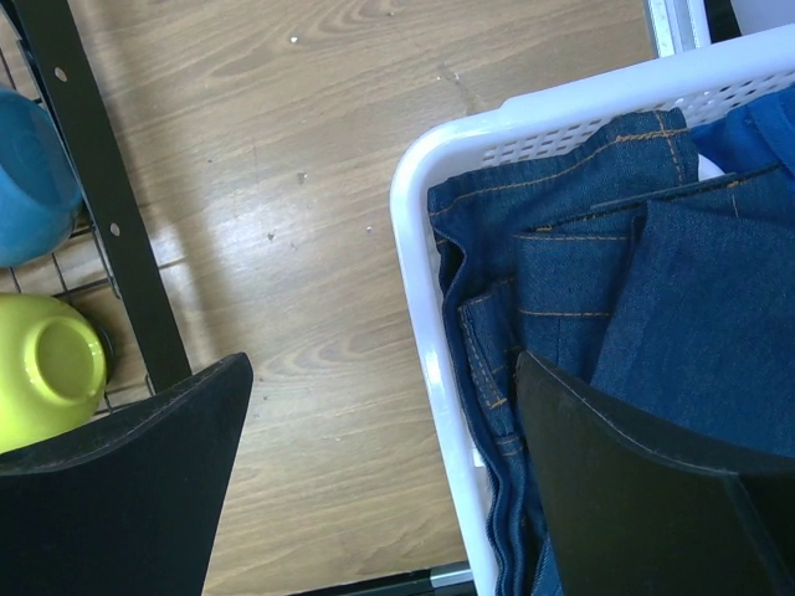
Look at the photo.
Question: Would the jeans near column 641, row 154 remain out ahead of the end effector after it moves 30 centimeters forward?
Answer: no

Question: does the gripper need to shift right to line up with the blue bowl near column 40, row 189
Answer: no

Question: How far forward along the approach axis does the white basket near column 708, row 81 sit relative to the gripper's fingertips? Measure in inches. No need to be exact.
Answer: 5 inches

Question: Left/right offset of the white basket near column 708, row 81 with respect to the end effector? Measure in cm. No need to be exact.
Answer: right 15 centimeters

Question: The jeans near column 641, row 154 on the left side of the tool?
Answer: no

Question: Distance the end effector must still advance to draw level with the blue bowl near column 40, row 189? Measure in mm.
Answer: 150 millimeters

